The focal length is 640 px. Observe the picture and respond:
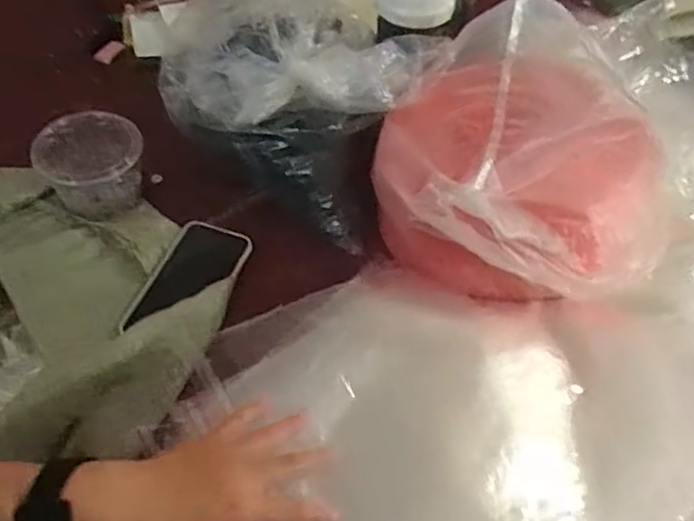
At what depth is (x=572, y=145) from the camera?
60.3 cm

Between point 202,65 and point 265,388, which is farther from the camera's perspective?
point 202,65

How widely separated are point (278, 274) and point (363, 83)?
22.9 centimetres

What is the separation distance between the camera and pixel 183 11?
0.845 meters

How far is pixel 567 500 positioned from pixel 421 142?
357 mm

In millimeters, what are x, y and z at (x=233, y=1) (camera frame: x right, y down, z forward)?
(-140, -320, 784)

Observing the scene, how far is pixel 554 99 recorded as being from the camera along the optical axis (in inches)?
24.48

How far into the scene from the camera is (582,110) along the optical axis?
2.040 feet

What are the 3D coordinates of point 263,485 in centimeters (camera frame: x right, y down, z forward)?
(-6.0, 16.4, 46.3)

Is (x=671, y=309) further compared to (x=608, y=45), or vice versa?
(x=608, y=45)

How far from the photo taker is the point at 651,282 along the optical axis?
2.091ft

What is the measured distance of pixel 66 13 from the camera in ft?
3.350

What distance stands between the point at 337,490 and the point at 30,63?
96.0 centimetres

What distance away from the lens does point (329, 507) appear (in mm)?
486

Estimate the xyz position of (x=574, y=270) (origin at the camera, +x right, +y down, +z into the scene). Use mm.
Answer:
(193, 9, 538)

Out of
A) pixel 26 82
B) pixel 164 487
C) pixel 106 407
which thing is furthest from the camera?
pixel 26 82

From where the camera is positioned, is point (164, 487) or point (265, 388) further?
point (265, 388)

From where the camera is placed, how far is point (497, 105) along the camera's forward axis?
60.4 cm

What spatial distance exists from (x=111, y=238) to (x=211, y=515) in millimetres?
357

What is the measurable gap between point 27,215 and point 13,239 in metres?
0.033

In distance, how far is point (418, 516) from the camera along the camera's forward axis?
19.05 inches

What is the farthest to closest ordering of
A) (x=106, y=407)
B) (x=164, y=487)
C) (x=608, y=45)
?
(x=608, y=45), (x=106, y=407), (x=164, y=487)

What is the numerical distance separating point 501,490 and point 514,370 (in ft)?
0.371
